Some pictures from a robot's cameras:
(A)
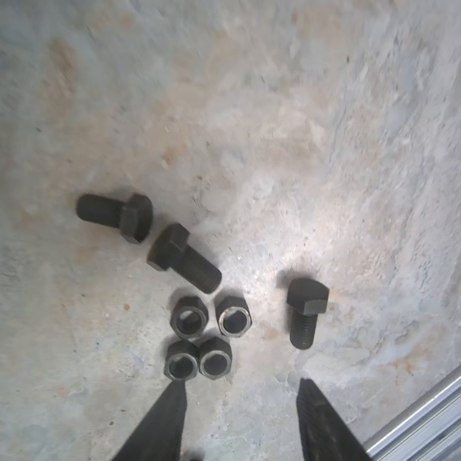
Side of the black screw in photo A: right.
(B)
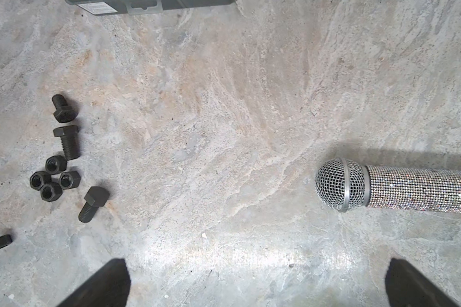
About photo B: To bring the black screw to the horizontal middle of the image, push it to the right.
